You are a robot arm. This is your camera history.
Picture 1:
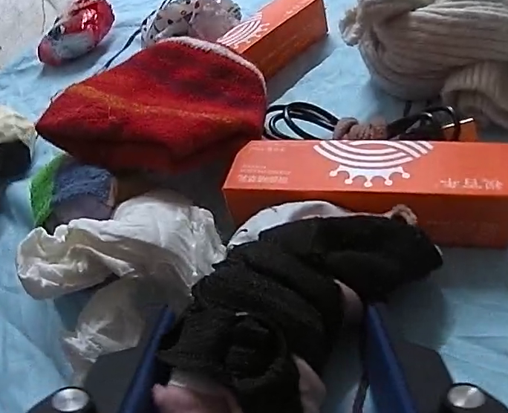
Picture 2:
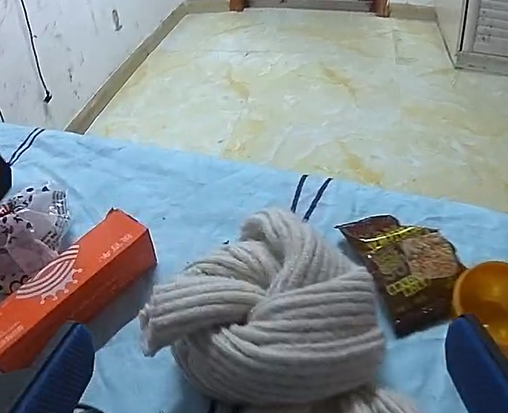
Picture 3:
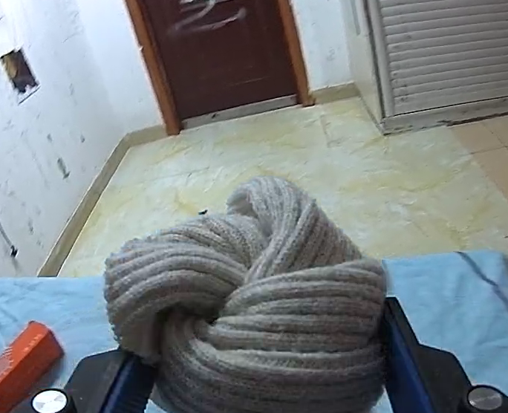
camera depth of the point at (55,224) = 1.855 metres
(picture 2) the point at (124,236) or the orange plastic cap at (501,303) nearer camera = the orange plastic cap at (501,303)
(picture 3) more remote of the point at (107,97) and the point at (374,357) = the point at (107,97)
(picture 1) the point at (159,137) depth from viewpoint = 0.142 metres
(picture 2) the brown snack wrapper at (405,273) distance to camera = 0.188 metres
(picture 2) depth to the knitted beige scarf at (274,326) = 0.139 metres
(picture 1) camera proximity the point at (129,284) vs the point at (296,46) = the point at (129,284)
